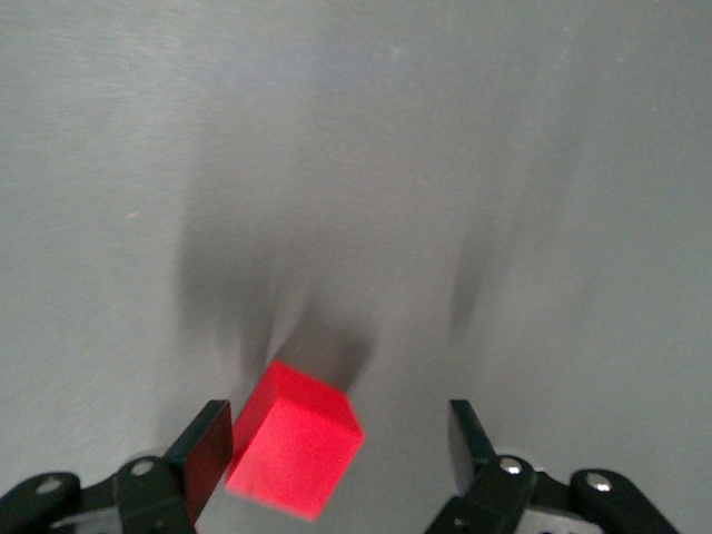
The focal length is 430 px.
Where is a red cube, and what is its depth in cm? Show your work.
Position in the image: (295, 454)
Edges: (263, 504), (323, 383)
Apparent size = √((323 − 263)² + (504 − 383)²) = 135 px
Real size ≈ 4.7 cm
Depth = focal length × real size / apparent size = 430 × 4.7 / 135 = 15.0 cm
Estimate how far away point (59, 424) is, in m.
0.154
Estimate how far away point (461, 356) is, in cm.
19.0
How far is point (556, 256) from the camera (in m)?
0.194
